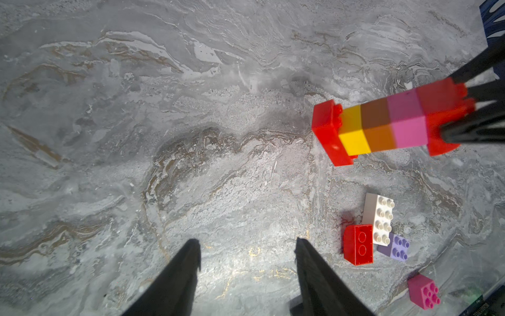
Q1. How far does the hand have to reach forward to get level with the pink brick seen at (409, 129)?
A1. Roughly 7.7 cm

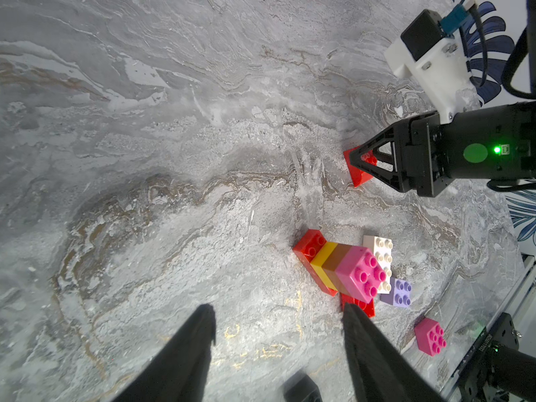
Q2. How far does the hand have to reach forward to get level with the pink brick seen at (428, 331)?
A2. Roughly 13.3 cm

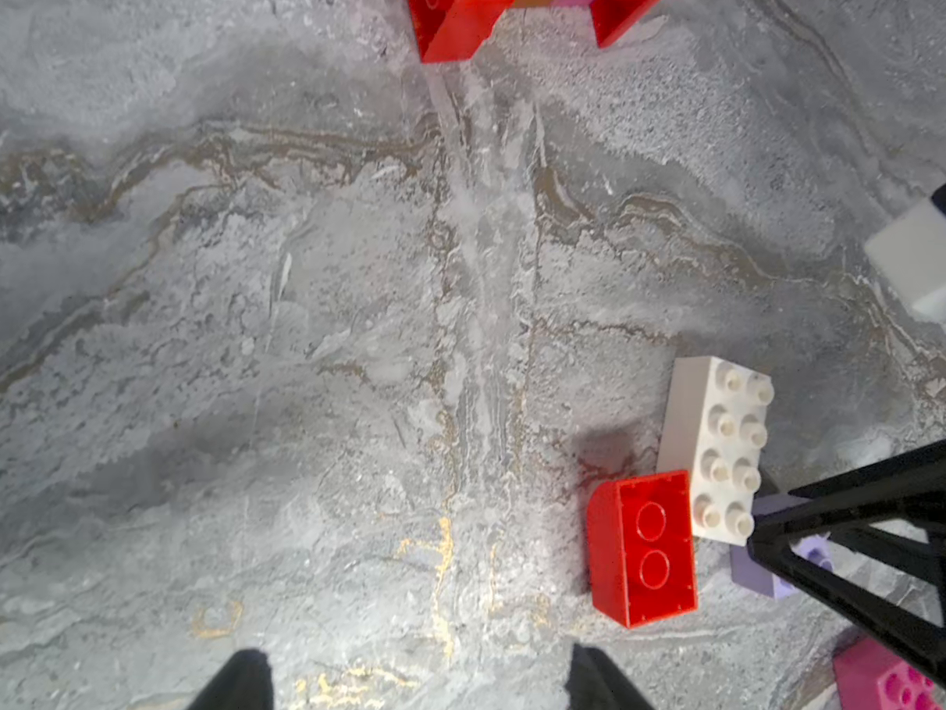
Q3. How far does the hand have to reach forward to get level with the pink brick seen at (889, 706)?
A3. Roughly 8.2 cm

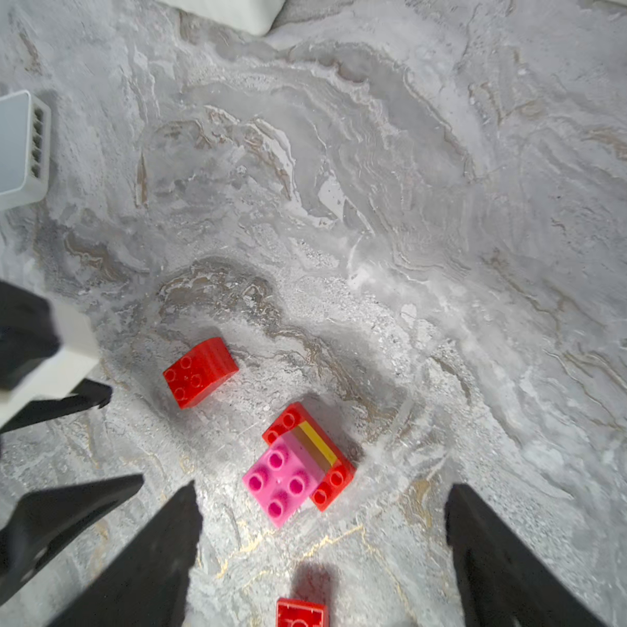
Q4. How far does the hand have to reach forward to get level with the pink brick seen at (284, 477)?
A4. Roughly 6.8 cm

